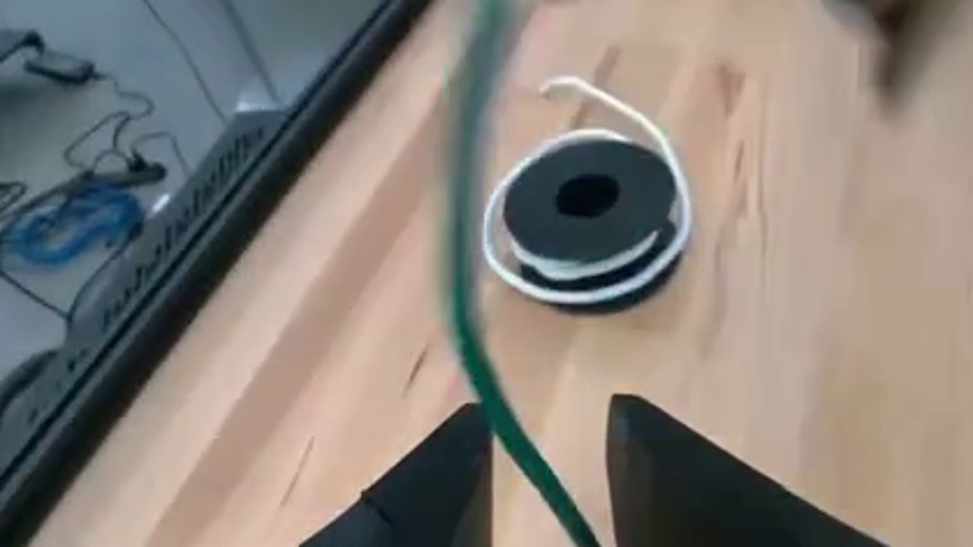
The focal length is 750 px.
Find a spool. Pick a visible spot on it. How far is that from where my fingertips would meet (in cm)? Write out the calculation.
Where the fingertips would meet: at (559, 435), depth: about 11.0 cm
Spool: at (589, 202), depth: about 30.5 cm
Forward = object depth - fingertip depth = 30.5 - 11.0 = 19.5 cm
Right of the fingertips: about 3.0 cm
Down from the fingertips: about -6.0 cm
Distance = sqrt(forward^2 + right^2 + down^2) = sqrt(19.5^2 + 3.0^2 + (-6.0)^2) = 20.6 cm
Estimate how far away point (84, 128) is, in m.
2.128
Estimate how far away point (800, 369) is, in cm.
26.1
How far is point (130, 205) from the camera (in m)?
1.795
